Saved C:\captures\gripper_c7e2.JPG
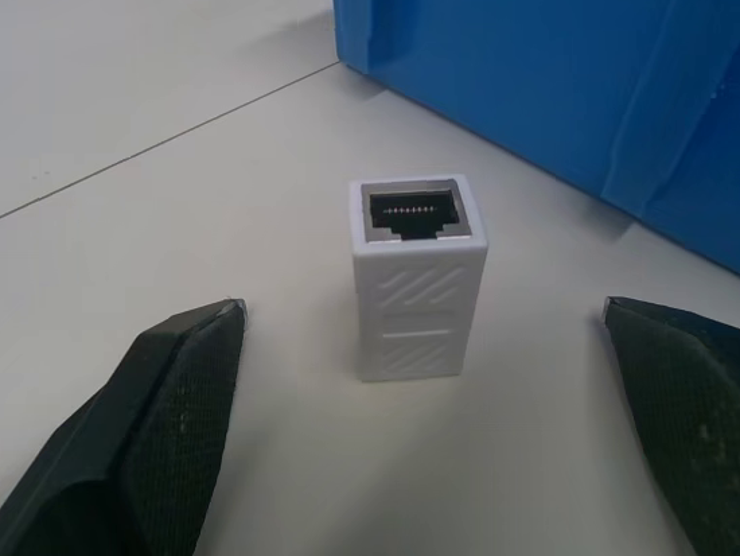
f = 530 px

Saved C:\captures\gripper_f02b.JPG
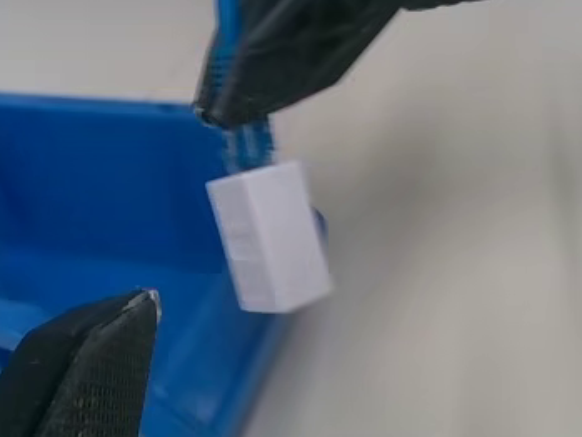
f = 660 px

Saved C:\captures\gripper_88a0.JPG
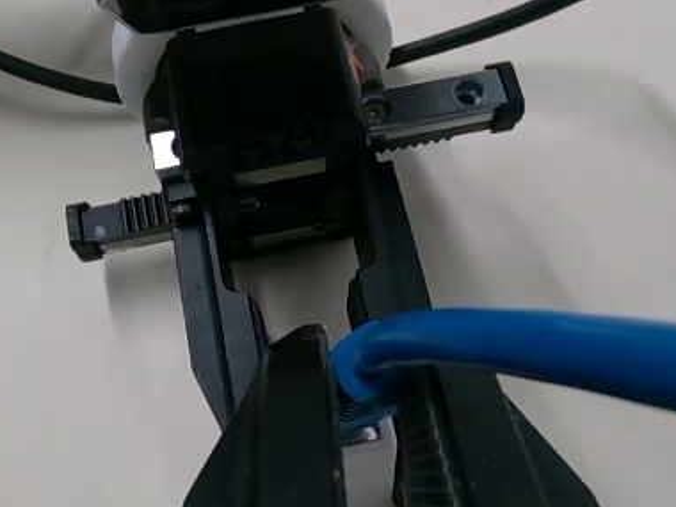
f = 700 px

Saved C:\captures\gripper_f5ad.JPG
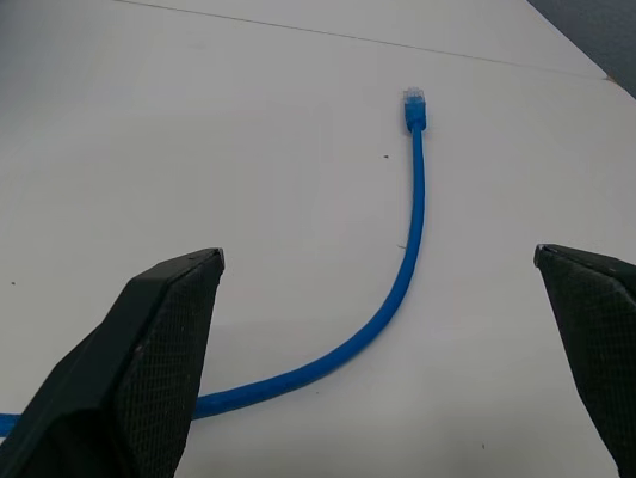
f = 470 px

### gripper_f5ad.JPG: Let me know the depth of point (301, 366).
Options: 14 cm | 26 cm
14 cm

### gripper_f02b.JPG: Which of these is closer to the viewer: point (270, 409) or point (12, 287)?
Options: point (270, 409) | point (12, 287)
point (270, 409)

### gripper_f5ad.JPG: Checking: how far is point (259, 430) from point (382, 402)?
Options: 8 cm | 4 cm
4 cm

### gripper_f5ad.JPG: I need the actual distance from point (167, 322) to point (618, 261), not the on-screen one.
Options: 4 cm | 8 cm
8 cm

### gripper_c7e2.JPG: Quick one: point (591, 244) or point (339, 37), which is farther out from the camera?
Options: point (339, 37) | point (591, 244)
point (339, 37)

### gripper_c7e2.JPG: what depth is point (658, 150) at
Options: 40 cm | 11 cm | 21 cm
11 cm

